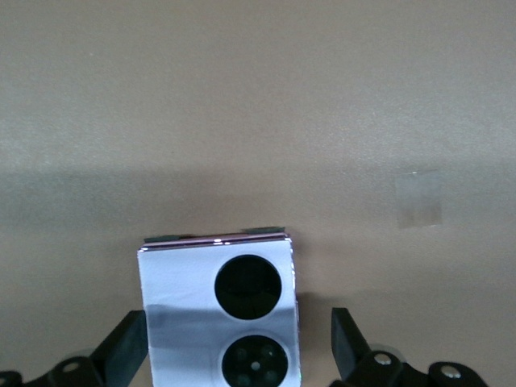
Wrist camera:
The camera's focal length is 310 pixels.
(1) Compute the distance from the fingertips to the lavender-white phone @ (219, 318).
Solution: 1.6 centimetres
